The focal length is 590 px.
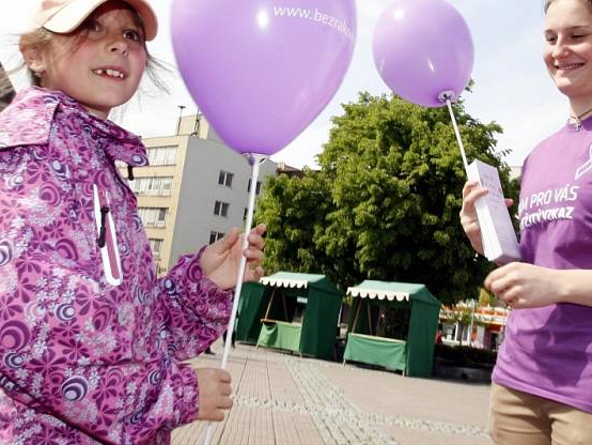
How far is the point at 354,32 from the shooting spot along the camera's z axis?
6.91ft

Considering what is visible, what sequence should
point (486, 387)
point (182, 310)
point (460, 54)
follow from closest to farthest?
point (182, 310)
point (460, 54)
point (486, 387)

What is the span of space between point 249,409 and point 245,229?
6.08 meters

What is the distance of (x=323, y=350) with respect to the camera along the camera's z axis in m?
18.8

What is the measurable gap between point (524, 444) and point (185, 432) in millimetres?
4668

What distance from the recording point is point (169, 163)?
2063 inches

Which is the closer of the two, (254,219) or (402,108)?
(402,108)

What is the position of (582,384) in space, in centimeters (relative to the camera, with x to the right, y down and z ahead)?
(71, 40, 144)

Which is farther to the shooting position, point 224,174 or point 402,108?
point 224,174

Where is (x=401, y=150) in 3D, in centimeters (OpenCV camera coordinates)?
(385, -264, 2145)

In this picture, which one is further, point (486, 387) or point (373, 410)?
point (486, 387)

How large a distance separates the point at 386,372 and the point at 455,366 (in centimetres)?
402

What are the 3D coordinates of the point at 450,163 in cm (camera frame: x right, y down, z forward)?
(527, -202, 1996)

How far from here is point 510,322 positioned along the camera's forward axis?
71.2 inches

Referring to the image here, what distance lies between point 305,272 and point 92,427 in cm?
2238

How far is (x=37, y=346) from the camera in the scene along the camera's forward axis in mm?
1025

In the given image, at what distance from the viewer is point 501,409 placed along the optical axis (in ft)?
5.49

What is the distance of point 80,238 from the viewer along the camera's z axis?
1.17 metres

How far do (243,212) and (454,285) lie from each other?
38.4 m

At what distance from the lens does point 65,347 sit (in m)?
1.04

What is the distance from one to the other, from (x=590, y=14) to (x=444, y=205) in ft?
62.3

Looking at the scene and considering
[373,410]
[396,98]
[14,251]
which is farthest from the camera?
[396,98]

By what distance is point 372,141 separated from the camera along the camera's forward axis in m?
22.1
